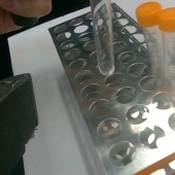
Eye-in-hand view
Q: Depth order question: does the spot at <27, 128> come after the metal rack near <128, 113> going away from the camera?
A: No
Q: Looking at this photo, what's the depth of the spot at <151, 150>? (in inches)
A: 5.6 inches
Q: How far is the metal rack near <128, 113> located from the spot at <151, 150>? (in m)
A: 0.036 meters
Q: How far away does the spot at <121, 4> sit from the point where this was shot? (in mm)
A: 468 millimeters
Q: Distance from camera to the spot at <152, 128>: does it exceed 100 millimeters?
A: Yes
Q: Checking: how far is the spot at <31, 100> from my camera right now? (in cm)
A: 8.3 centimeters
